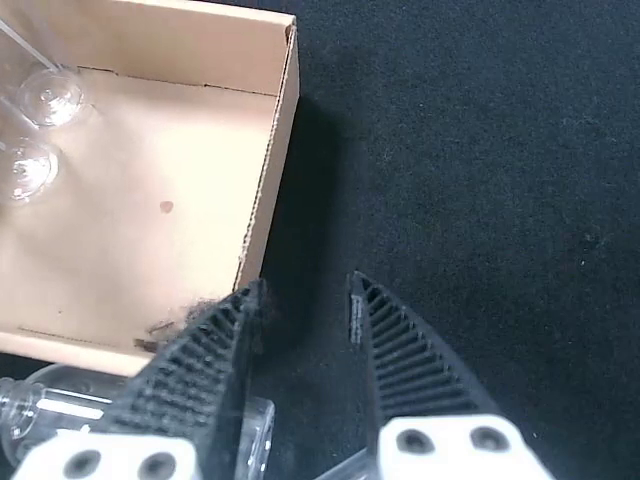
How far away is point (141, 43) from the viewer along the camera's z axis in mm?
224

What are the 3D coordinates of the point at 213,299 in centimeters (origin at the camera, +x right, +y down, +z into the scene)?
(-4.6, 3.0, 20.6)

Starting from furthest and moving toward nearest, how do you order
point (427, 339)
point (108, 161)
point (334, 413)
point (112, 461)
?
point (108, 161), point (334, 413), point (427, 339), point (112, 461)

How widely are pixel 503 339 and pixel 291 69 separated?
152 millimetres

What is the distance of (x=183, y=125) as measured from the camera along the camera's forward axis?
0.238 meters

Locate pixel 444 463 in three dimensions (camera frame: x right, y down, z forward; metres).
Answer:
(0.021, 0.037, 0.073)

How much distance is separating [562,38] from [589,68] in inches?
0.90

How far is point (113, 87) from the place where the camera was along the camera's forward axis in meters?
0.245

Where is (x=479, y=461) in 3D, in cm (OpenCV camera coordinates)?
(2.7, 3.7, 7.4)

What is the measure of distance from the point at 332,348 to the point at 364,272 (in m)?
0.037

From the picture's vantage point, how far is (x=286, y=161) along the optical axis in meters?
0.230

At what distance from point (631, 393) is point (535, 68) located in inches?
6.49

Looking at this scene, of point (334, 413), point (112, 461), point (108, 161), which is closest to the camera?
point (112, 461)

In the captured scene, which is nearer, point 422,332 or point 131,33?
point 422,332

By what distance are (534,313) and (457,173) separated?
0.242 ft

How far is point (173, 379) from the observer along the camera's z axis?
0.093 meters

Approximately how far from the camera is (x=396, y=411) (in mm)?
86

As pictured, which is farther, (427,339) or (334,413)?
(334,413)

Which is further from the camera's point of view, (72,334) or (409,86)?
(409,86)

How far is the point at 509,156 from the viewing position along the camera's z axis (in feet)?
0.744

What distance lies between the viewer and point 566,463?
182mm

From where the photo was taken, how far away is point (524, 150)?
228 millimetres

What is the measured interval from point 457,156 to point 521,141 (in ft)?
0.110
